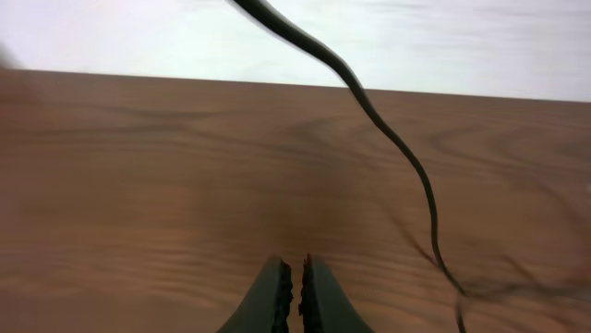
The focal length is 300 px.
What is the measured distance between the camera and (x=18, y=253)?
349 millimetres

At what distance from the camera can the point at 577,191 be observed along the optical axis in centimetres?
40.2

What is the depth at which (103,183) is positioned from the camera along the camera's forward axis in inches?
15.89

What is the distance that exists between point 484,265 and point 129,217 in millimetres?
433

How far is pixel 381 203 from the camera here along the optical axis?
38.9 centimetres

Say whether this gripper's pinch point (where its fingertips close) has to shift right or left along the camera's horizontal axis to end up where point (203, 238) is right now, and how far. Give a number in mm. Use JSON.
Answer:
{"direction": "left", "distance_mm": 113}

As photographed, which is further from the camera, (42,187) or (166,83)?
(166,83)

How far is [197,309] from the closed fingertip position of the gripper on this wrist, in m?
0.273

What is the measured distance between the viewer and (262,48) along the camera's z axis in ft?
1.494

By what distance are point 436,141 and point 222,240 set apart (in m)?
0.335

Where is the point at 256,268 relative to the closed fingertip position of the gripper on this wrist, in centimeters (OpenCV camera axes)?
(-4.6, 8.2, 24.7)

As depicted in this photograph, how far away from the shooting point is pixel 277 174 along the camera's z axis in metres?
0.413

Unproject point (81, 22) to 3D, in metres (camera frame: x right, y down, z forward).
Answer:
(-0.323, -0.215, 0.443)

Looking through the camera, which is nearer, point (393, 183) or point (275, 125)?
point (393, 183)

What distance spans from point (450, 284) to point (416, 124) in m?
0.238

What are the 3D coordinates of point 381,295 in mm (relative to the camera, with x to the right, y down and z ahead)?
(92, 141, 327)

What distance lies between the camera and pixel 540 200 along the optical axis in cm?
39.4

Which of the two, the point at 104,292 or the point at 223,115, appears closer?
the point at 104,292

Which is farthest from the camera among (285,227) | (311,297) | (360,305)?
(285,227)

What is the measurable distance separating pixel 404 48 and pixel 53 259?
530 mm

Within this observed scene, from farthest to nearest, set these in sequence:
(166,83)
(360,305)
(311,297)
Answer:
(166,83), (360,305), (311,297)

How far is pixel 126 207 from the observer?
15.10 inches

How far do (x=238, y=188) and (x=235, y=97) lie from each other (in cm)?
17.2

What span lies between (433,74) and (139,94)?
479 mm

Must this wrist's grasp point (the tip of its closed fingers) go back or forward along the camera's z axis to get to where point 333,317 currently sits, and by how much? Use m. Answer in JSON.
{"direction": "back", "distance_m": 0.036}

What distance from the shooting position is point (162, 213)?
380 millimetres

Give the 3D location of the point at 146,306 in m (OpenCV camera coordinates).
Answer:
(-0.162, 0.150, 0.319)
